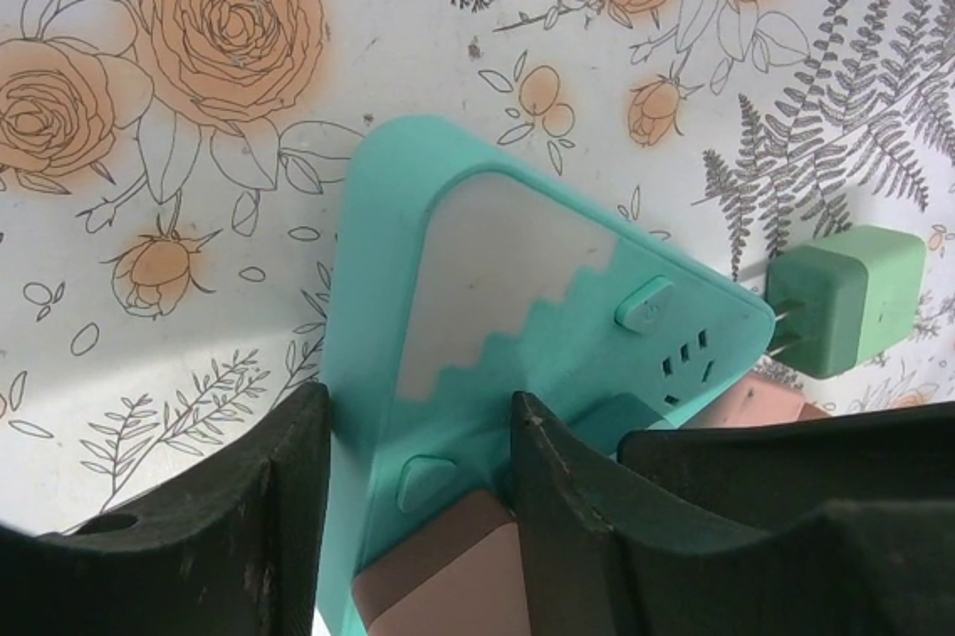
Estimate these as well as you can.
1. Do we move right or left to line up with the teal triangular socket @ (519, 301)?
right
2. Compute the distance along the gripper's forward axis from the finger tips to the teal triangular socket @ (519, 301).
8 mm
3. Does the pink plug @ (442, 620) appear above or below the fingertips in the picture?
below
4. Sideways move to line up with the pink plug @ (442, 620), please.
right: 6 mm
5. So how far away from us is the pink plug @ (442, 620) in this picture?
136 mm
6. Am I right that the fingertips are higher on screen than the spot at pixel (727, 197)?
no
